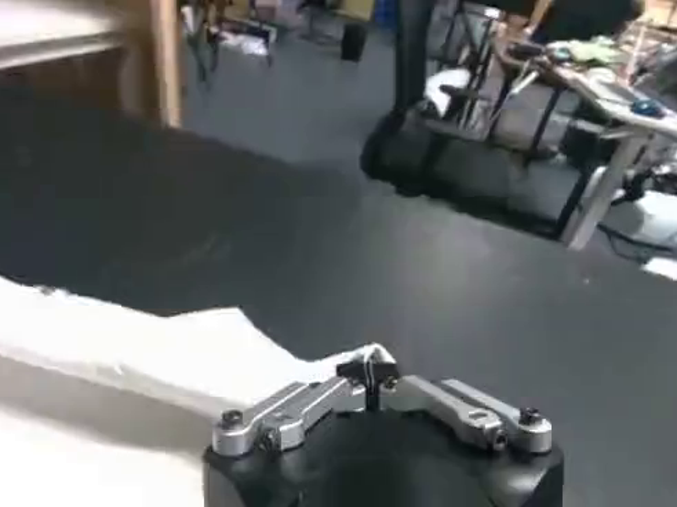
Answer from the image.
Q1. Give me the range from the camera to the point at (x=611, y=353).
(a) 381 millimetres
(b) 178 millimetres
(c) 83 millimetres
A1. a

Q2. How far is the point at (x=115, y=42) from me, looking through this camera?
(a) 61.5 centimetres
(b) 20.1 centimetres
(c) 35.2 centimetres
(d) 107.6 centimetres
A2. d

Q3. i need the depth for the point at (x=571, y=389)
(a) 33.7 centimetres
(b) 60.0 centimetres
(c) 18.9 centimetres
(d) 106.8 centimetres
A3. a

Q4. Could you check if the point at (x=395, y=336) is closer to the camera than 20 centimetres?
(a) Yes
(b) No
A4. b

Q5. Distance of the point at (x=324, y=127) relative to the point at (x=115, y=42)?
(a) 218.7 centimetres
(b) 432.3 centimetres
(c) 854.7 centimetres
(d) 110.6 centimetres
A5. a

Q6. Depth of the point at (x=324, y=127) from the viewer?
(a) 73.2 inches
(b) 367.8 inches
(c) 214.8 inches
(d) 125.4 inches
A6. d

